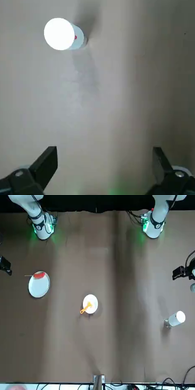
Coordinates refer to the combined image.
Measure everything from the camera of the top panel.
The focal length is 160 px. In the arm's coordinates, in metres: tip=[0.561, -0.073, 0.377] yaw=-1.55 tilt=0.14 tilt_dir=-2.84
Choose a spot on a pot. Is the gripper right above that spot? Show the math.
Pot: at (61, 34)
Going straight down, the gripper lands at: (109, 81)
Error right in the image ≈ -0.088 m
Error up in the image ≈ 0.124 m
Image right, in the arm's axes = (cos(yaw), sin(yaw)) = (cos(-1.55), sin(-1.55)) = (0.021, -1.000)
Image up, in the arm's axes = (-sin(yaw), cos(yaw)) = (1.000, 0.021)
Move = error right * image right + error up * image up = -0.088 * (0.021, -1.000) + 0.124 * (1.000, 0.021) = (0.122, 0.091) m
Target = tip + move = (0.561, -0.073) + (0.122, 0.091) = (0.683, 0.018) m
Distance to move = sqrt(0.122^2 + 0.091^2) = 0.152 m
Lined up (within 0.02 m)? 0.152 >= 0.02, so no
